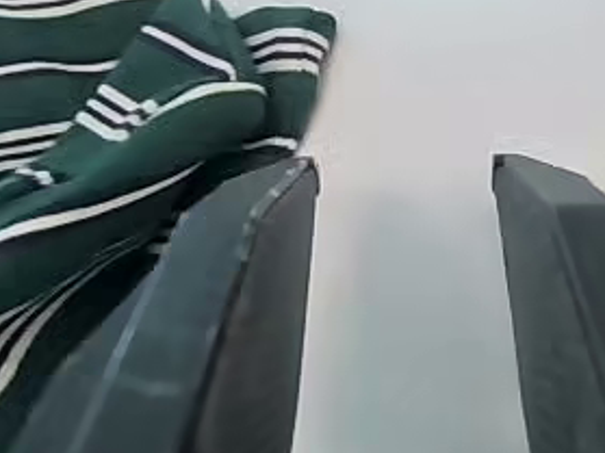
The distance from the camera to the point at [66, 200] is 146 mm.
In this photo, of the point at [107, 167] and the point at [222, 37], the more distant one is the point at [222, 37].
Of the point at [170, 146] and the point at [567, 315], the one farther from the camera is the point at [170, 146].
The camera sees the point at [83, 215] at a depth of 145 mm.
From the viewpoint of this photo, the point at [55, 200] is 146 mm away.
